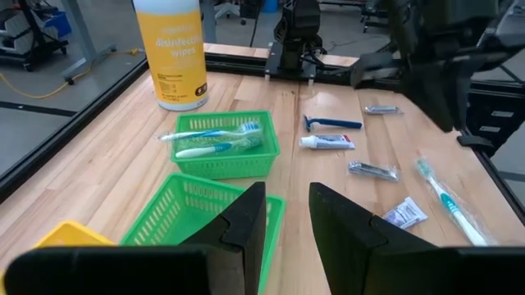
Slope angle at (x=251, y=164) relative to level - 83°
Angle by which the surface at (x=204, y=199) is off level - 80°
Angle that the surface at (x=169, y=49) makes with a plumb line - 1°
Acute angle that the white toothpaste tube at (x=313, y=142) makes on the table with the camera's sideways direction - 7°
